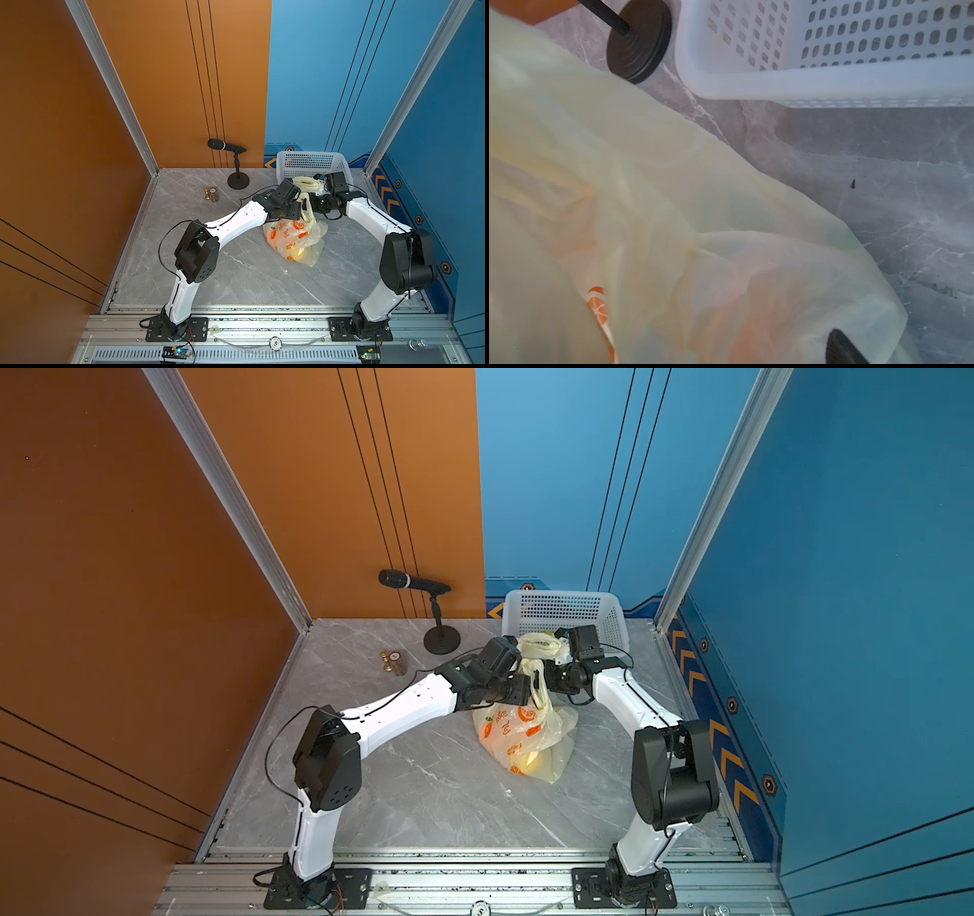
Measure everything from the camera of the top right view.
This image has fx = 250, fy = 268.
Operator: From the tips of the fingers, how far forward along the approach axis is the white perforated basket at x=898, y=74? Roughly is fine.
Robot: 0.05 m
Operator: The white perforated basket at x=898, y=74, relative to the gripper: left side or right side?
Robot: right
